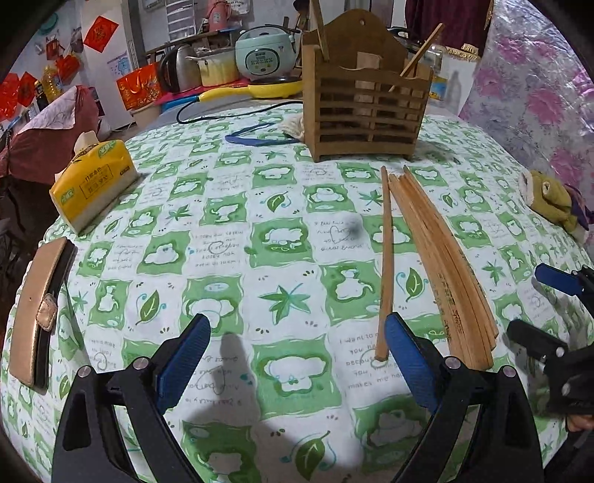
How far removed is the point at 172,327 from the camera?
12.7cm

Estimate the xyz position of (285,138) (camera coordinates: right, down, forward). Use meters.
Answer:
(-0.017, -0.161, 0.290)

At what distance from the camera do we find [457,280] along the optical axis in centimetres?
14.5

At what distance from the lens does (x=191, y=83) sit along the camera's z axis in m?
0.662

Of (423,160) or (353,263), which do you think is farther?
(423,160)

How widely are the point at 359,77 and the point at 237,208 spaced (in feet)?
0.603

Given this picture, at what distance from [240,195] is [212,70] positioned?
79.2cm

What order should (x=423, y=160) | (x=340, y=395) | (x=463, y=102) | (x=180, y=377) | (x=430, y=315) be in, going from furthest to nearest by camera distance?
(x=463, y=102) > (x=423, y=160) > (x=430, y=315) > (x=340, y=395) > (x=180, y=377)

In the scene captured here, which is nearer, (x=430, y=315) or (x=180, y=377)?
(x=180, y=377)

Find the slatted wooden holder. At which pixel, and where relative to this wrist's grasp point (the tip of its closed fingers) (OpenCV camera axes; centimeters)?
(366, 111), offset (7.7, -19.5, 8.3)

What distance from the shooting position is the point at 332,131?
228 mm

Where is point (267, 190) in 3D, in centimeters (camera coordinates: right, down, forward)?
(-2.9, -6.0, 21.2)

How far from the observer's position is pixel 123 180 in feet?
0.728

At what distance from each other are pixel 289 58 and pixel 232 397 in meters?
0.908

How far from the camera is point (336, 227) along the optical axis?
0.600ft

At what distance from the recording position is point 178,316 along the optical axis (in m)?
0.132

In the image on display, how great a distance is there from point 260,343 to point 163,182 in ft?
0.740

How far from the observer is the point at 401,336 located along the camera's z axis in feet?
0.301

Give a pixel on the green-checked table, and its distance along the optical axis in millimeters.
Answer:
(230,237), 175 millimeters
